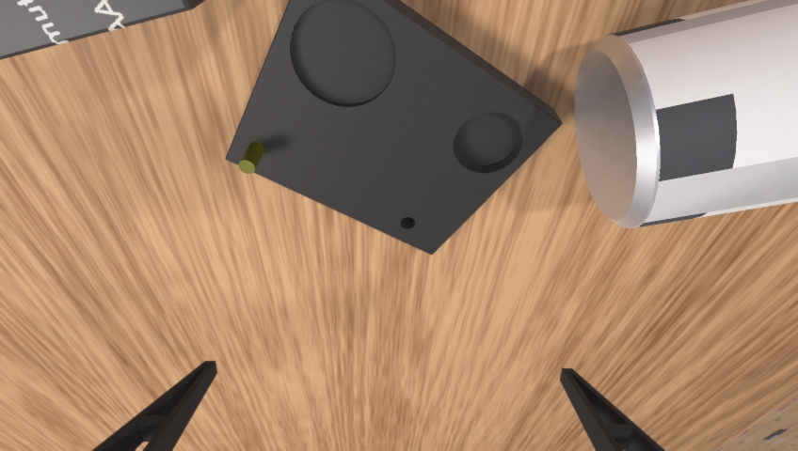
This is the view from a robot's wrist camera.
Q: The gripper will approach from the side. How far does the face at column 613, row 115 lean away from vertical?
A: 0°.
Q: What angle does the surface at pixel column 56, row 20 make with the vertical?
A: 90°.
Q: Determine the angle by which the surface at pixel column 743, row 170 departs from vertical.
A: 86°.
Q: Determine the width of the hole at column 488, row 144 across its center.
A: 3 cm.
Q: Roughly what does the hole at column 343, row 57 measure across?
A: 4 cm.
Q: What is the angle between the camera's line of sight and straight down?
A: 42°.
